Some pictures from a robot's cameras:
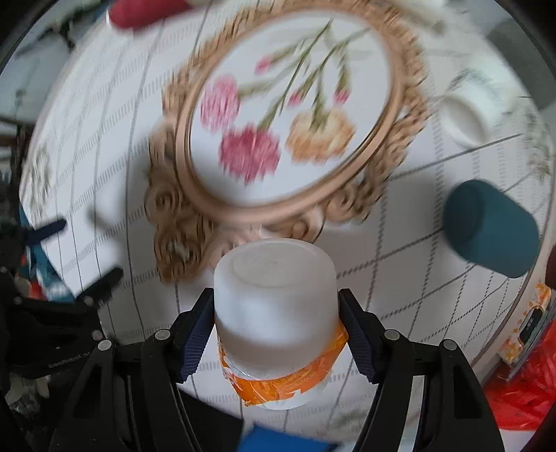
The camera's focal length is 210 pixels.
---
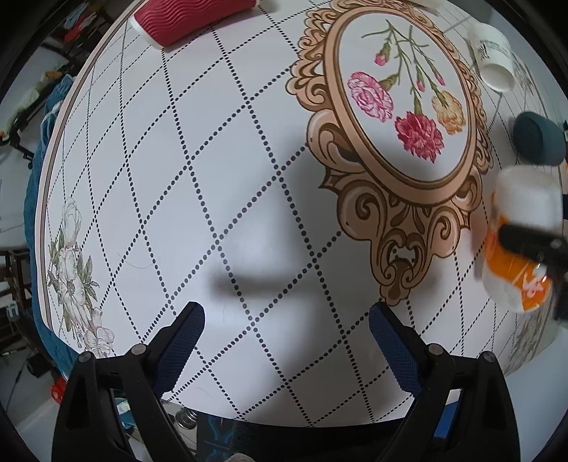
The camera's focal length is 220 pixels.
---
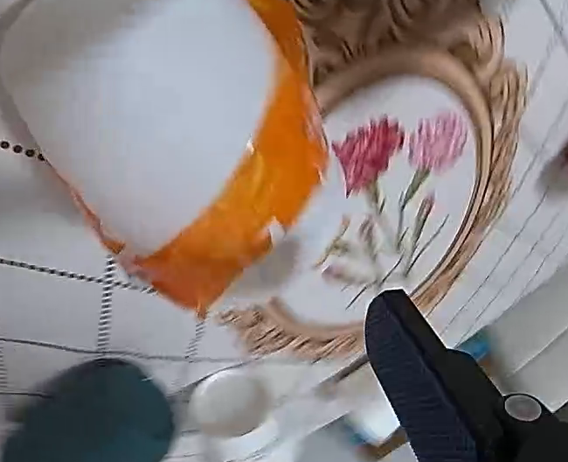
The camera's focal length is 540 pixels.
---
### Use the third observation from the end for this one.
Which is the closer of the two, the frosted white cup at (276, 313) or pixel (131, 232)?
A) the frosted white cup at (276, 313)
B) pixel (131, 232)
A

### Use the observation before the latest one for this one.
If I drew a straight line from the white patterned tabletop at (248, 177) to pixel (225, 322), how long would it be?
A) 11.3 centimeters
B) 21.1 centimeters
A

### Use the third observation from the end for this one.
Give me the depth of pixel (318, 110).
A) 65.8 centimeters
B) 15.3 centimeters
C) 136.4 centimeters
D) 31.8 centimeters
B

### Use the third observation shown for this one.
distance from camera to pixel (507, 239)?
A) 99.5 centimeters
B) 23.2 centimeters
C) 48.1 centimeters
C

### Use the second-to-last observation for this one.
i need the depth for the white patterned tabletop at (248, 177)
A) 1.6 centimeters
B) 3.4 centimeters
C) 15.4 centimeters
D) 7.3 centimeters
C

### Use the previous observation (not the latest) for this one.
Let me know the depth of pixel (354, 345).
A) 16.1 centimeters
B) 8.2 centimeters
A

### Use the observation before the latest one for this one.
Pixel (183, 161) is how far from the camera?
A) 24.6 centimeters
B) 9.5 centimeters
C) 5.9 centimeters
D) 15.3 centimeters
D

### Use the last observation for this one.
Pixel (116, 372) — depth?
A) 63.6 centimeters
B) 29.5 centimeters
B

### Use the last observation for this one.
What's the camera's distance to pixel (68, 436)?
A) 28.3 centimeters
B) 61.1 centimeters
A

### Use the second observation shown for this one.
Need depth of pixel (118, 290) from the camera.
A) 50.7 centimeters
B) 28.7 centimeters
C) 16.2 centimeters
C

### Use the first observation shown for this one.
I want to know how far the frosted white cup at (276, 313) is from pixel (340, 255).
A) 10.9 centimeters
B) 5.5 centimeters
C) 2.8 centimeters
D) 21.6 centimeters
A

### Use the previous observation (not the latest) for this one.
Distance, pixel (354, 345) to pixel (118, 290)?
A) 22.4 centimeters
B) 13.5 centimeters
A

